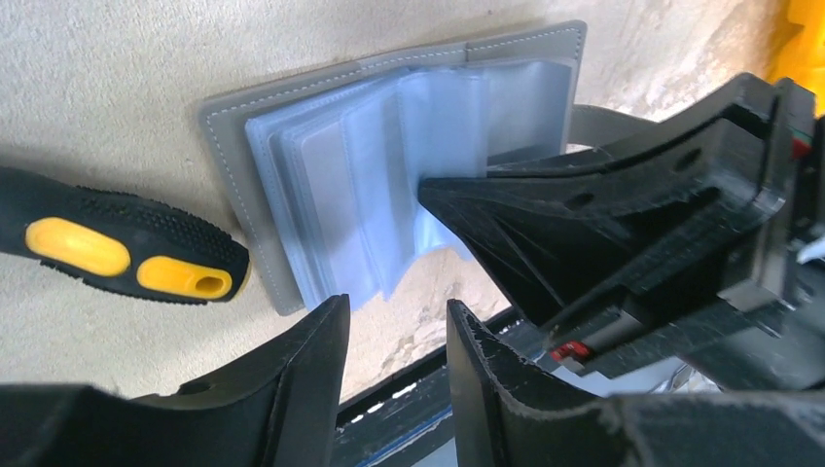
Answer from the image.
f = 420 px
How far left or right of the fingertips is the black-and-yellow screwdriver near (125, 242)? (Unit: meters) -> Approximately 0.075 m left.
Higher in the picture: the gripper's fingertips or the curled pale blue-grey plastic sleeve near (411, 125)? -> The curled pale blue-grey plastic sleeve near (411, 125) is higher in the picture.
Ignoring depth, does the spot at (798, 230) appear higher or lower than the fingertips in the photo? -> In the photo, the spot at (798, 230) appears higher than the fingertips.
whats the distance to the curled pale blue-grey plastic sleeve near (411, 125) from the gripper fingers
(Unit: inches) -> Around 2.8 in, I'd say.
